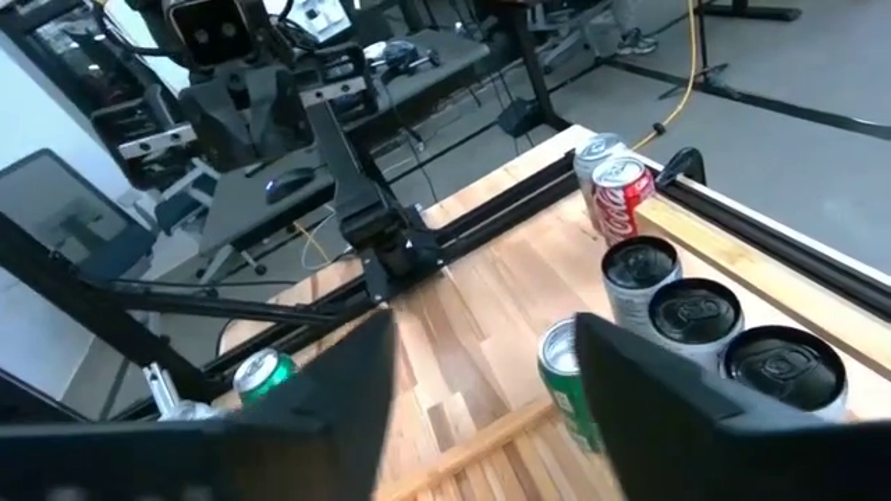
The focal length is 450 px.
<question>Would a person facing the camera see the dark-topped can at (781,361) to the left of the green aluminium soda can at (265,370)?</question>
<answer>yes</answer>
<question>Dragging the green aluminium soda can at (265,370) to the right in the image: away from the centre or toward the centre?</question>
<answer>toward the centre</answer>
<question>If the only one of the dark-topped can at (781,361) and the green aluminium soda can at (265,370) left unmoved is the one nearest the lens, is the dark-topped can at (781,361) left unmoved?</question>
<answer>yes</answer>
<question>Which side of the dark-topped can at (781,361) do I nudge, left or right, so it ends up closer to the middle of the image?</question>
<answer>right</answer>
